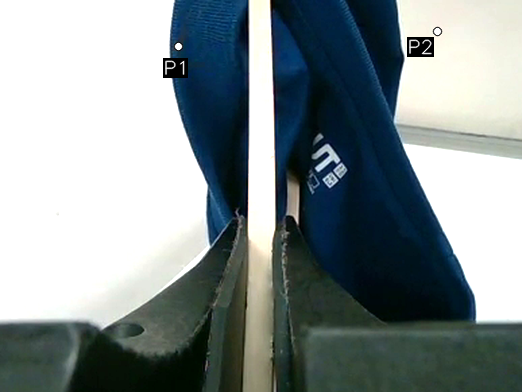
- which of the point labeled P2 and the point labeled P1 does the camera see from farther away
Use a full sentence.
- For the point labeled P2 versus the point labeled P1, the deeper object is the point labeled P2.
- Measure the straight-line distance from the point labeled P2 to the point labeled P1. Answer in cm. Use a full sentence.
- Going straight from the point labeled P2 to the point labeled P1 covers 59.9 cm.
